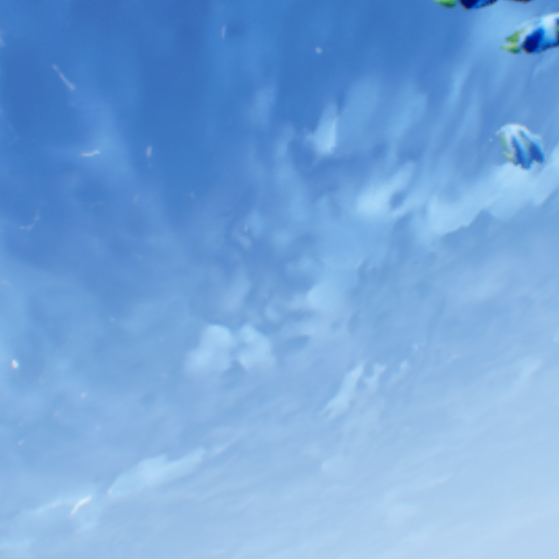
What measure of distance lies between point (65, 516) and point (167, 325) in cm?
1041

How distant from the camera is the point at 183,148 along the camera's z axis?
1156 cm

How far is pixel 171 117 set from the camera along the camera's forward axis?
429 inches

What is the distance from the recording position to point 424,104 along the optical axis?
42.0ft

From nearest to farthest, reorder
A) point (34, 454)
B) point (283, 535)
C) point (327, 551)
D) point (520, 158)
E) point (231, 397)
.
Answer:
point (520, 158), point (34, 454), point (231, 397), point (283, 535), point (327, 551)

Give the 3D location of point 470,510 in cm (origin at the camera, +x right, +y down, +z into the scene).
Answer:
(1328, 1559, 4778)

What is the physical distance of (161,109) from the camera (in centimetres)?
1068

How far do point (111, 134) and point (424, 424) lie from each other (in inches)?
867

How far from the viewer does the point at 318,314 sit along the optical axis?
18082 millimetres

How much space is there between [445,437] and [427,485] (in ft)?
23.1

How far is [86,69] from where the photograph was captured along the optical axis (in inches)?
379

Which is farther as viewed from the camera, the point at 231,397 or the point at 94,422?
the point at 231,397

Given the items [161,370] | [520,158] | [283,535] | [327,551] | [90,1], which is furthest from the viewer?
[327,551]

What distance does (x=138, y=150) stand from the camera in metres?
11.2

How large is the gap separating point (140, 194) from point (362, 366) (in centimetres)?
1187

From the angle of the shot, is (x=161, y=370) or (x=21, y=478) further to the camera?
(x=21, y=478)

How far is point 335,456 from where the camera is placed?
91.7 ft

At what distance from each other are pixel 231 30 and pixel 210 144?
2340mm

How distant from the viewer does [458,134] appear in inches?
548

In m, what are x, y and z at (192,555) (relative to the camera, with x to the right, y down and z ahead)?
(-3.86, 12.17, 31.64)

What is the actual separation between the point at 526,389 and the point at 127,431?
18.9 meters

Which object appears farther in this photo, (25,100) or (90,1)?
(25,100)

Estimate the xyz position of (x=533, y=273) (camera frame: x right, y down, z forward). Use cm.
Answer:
(801, -29, 2086)
